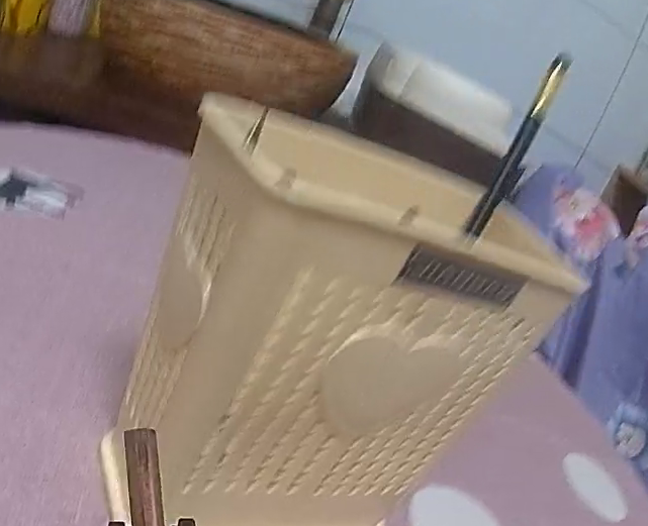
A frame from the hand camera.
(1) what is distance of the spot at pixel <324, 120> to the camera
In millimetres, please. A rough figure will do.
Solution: 1045mm
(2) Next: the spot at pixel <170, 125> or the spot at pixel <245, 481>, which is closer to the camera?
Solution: the spot at pixel <245, 481>
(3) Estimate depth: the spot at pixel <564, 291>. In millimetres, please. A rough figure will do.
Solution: 217mm
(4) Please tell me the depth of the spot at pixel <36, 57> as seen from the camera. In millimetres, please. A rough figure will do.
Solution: 795mm
